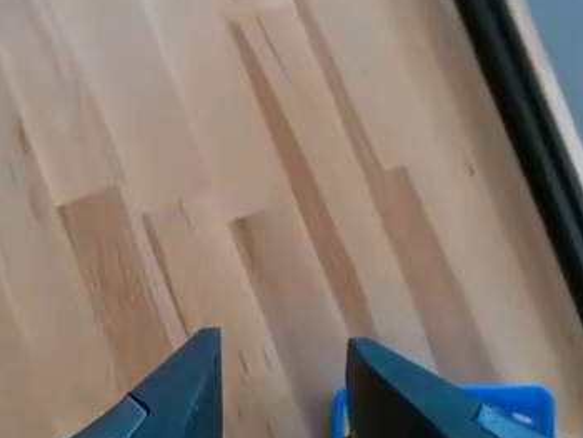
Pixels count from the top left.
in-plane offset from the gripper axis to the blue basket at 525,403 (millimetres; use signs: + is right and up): 133, -111
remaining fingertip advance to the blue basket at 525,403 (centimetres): 14.0
